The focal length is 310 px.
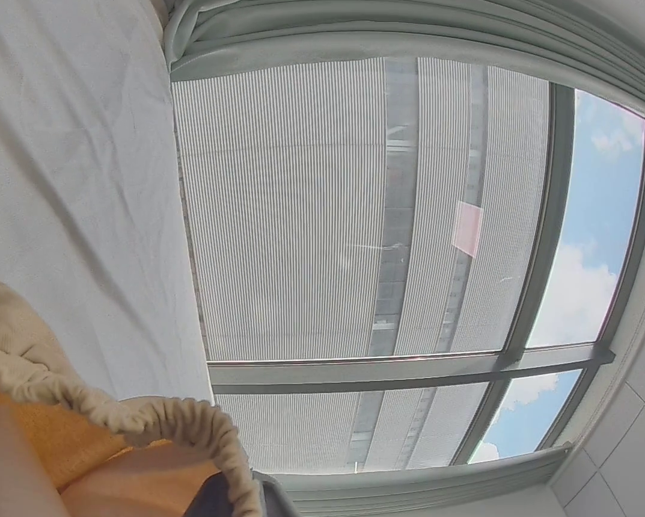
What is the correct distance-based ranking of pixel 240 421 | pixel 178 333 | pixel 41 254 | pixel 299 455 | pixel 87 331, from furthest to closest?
1. pixel 299 455
2. pixel 240 421
3. pixel 178 333
4. pixel 87 331
5. pixel 41 254

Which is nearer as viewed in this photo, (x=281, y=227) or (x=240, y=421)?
(x=281, y=227)

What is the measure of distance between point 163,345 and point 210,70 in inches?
35.32

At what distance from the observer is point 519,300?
5.275 ft

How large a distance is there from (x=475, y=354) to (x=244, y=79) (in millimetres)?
1711

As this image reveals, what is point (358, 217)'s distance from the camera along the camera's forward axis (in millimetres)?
1303

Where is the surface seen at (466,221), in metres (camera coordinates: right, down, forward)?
(0.637, -0.171, 1.392)

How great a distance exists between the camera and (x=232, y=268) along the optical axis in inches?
50.15

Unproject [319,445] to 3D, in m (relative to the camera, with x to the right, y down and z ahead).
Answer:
(0.028, 1.035, 1.578)

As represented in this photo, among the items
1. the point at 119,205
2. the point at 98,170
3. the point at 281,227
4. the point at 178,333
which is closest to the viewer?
the point at 98,170

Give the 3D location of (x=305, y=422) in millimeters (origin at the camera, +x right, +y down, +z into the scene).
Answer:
(-56, 850, 1504)

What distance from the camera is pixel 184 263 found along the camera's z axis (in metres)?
1.030

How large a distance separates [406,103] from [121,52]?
0.989m

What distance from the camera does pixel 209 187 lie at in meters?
1.145

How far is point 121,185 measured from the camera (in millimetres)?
551

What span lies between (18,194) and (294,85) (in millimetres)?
1026

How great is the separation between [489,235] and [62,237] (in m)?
1.575

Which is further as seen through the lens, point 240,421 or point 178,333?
point 240,421

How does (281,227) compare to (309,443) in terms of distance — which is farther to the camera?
(309,443)

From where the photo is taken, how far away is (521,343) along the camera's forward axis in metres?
1.651

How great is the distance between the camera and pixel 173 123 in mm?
942

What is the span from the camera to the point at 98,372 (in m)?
0.408

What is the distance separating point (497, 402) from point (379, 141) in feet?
5.479
